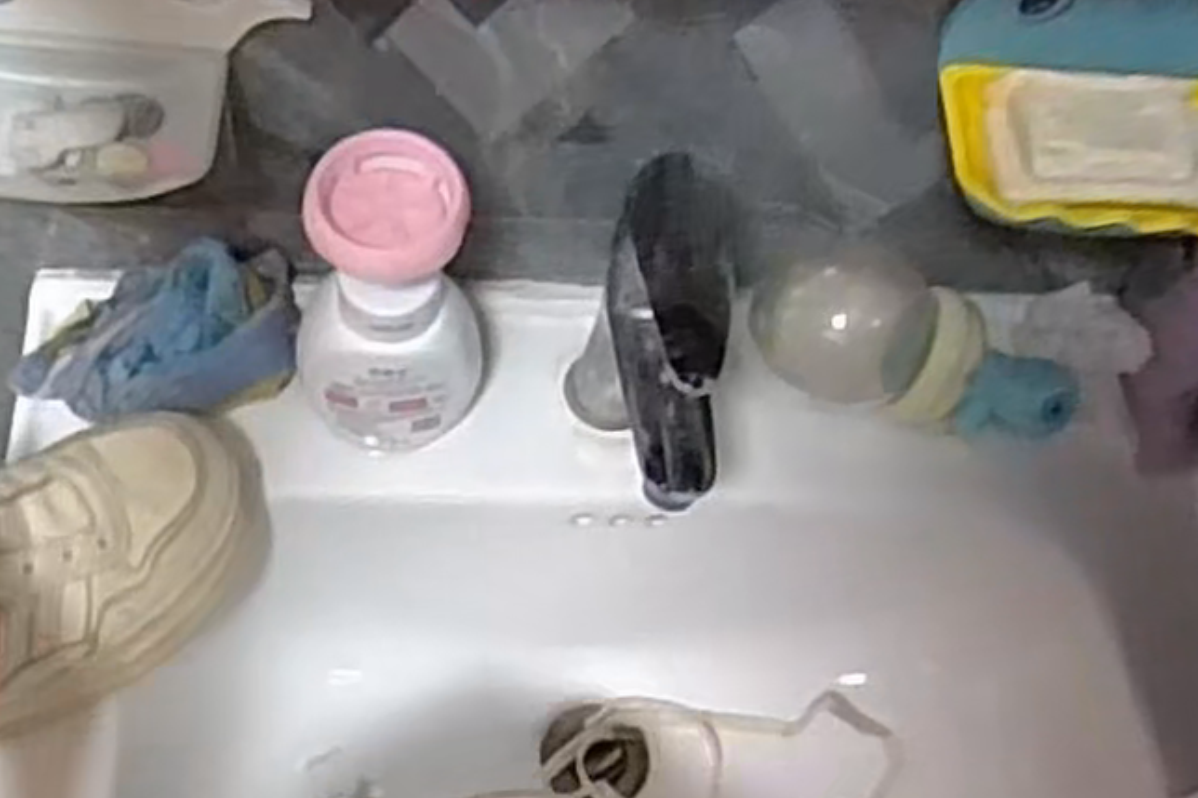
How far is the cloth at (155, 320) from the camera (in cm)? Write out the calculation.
Opposite edges: (13, 373), (296, 347)
Physical size ≈ 13.6 cm
Apparent size = √((296 - 13)² + (373 - 347)²) = 284 px
Focal length ≈ 1400 px
Distance from the camera = focal length · physical size / apparent size = 1400 · 13.6 / 284 = 67.0 cm
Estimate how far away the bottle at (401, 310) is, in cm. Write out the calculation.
Opposite edges: (392, 129), (390, 453)
Physical size ≈ 14.4 cm
Apparent size = √((392 - 390)² + (453 - 129)²) = 324 px
Distance from the camera = focal length · physical size / apparent size = 1400 · 14.4 / 324 = 62.2 cm
